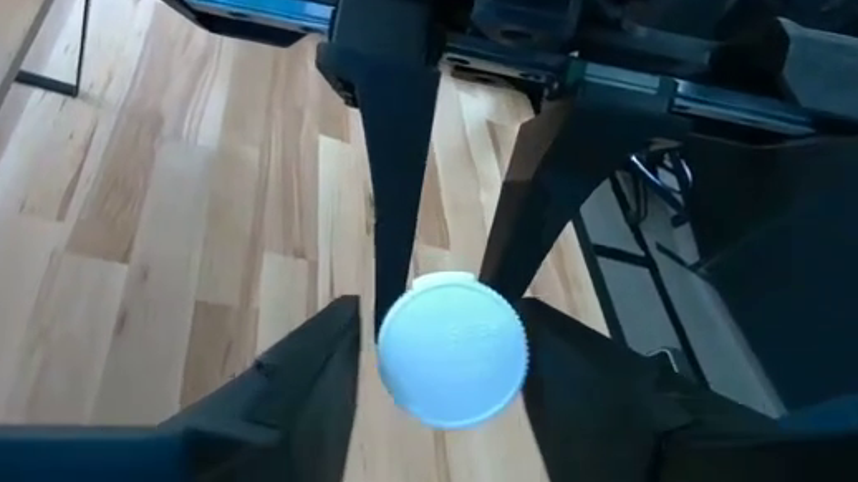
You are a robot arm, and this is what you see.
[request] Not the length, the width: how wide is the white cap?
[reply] 2.6 cm.
